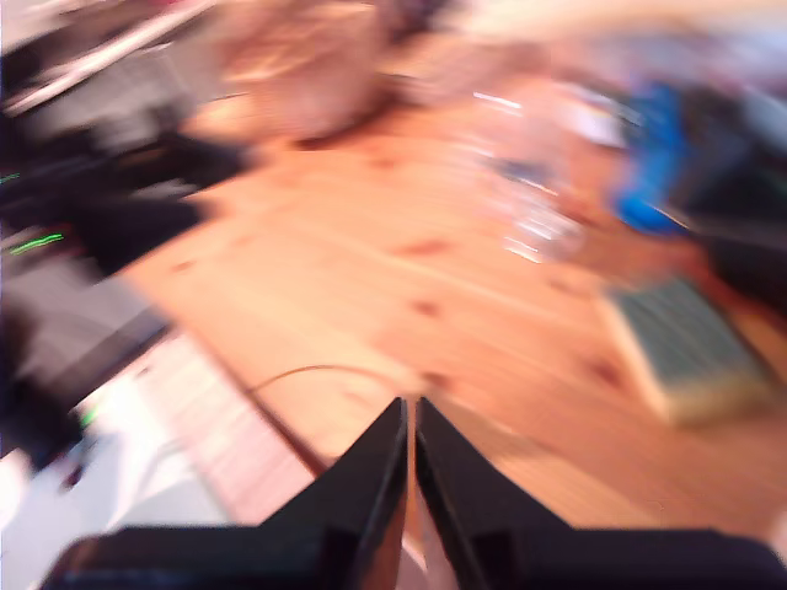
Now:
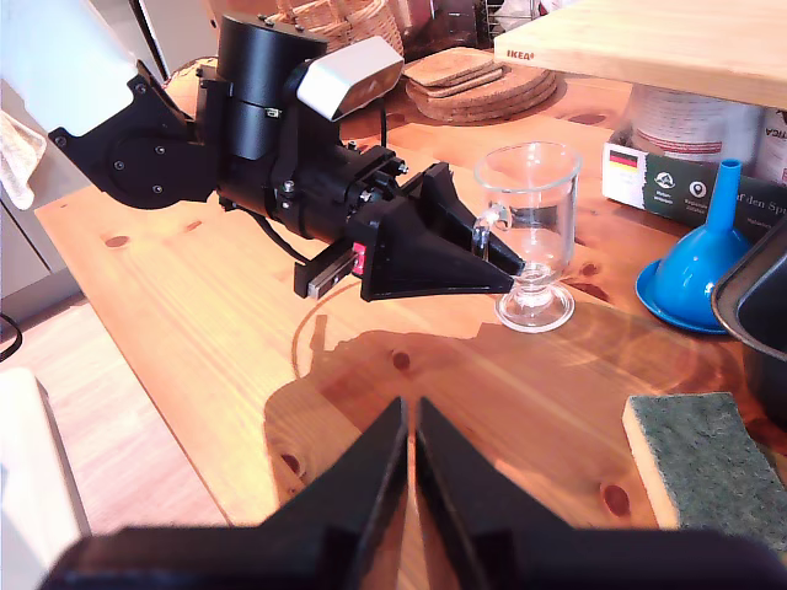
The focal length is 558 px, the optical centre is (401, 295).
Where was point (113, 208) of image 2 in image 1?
[174, 246]
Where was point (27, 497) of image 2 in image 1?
[160, 464]
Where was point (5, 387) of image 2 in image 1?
[123, 394]
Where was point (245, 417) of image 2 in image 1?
[315, 376]
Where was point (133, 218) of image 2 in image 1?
[191, 247]
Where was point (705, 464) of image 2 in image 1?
[671, 329]
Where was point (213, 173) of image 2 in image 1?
moved
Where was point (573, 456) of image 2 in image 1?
[575, 350]
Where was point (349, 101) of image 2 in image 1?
moved
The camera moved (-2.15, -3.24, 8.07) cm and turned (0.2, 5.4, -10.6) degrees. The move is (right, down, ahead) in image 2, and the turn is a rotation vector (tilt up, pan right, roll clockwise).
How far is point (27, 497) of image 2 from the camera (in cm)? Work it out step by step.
In image 1: (160, 464)
Lens distortion: small
Without the rotation = (160, 464) rotated by (-0.2, -5.4, 10.6) degrees = (66, 420)
Parallax in y = 420 − 497 = -77 px
Pixels from centre = 420 − 295 = 125 px
Depth = (focal length × move down − pixels from centre × move ahead) ÷ parallax = (558 × (-3.24) − 125 × 8.07) ÷ (-77) = (-1807.92 − 1008.75) ÷ (-77) = -2816.67 ÷ (-77) = 36.6 cm
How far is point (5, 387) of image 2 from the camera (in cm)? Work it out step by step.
In image 1: (123, 394)
Lens distortion: small
Without the rotation = (123, 394) rotated by (-0.2, -5.4, 10.6) degrees = (39, 341)
Parallax in y = 341 − 387 = -46 px
Pixels from centre = 341 − 295 = 46 px
Depth = (focal length × move down − pixels from centre × move ahead) ÷ parallax = (558 × (-3.24) − 46 × 8.07) ÷ (-46) = (-1807.92 − 371.22) ÷ (-46) = -2179.14 ÷ (-46) = 47.4 cm
